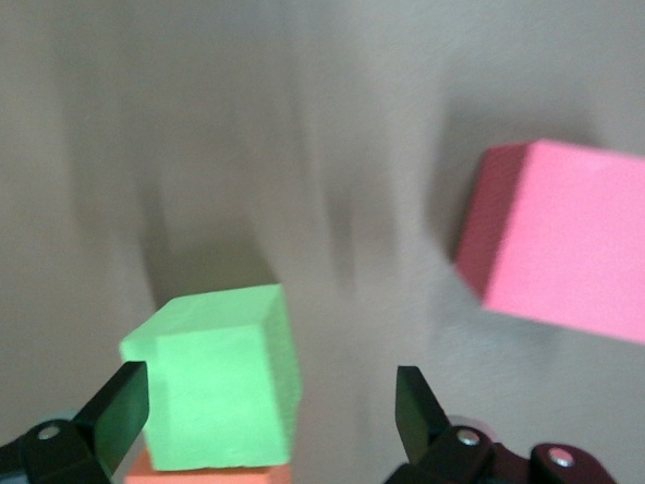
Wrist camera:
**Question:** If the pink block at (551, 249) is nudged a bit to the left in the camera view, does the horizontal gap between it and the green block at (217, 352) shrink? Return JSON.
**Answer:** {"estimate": "yes"}

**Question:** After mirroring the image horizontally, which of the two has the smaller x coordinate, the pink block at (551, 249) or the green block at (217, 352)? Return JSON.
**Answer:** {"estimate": "the pink block"}

